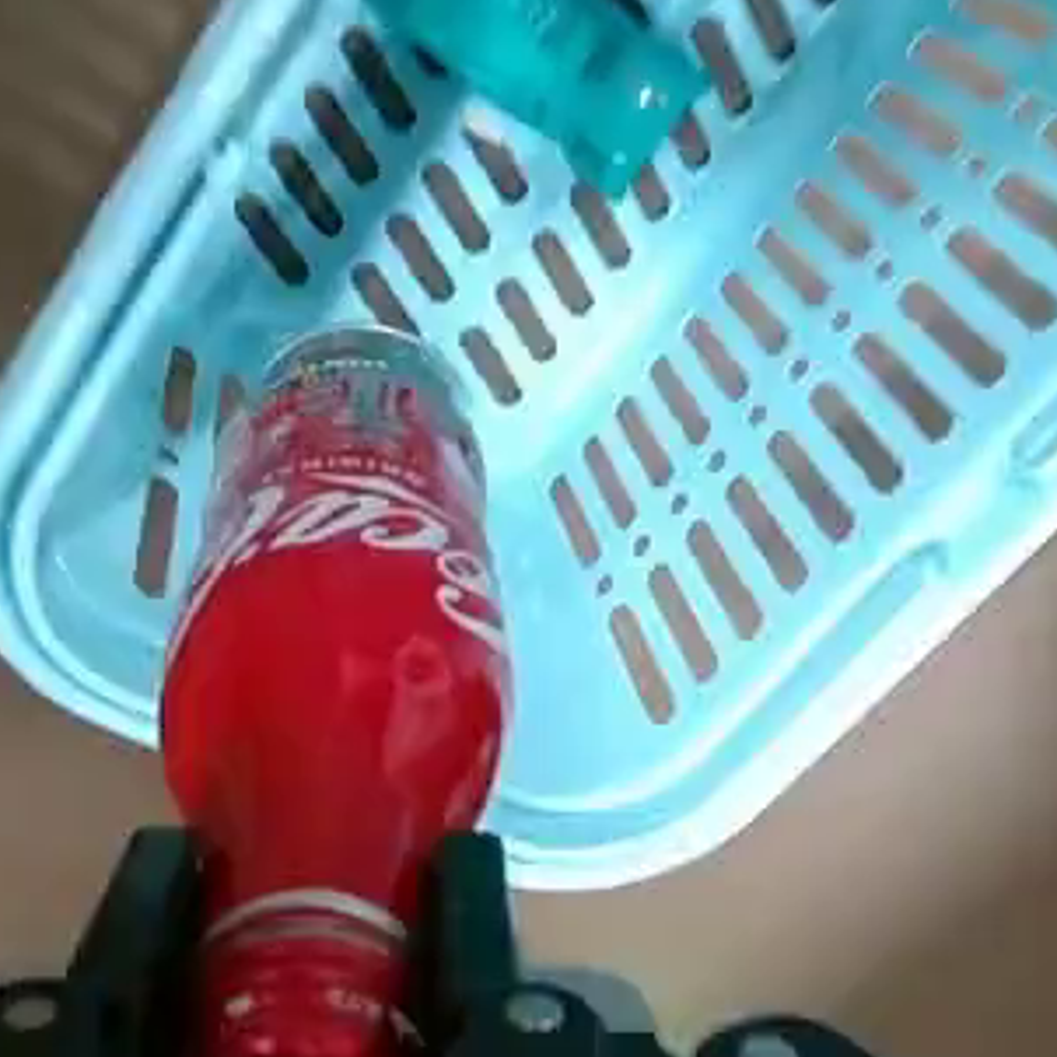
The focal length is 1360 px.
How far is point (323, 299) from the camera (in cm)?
47.1
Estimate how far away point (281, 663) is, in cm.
17.1
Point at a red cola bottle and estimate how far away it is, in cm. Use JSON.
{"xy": [337, 691], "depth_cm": 16.7}
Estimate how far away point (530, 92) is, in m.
0.41
